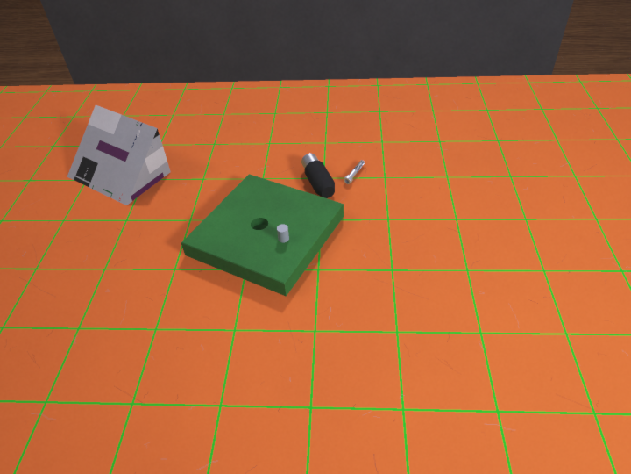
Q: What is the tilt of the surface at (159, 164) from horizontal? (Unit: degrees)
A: 90
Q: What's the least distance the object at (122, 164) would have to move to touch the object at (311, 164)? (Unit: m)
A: 0.10
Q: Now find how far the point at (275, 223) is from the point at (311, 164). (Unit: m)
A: 0.06
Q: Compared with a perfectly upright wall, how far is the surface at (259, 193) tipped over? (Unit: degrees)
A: 90
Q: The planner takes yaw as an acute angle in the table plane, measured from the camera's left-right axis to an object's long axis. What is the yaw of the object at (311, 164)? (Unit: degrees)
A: 71
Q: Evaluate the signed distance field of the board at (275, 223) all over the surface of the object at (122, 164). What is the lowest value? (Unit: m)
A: 0.07
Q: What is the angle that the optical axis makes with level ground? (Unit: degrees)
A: 45
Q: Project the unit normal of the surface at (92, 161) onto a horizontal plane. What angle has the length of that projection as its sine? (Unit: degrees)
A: 41
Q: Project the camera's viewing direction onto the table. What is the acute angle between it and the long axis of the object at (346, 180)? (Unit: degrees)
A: 32
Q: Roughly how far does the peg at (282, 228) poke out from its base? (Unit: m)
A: 0.01
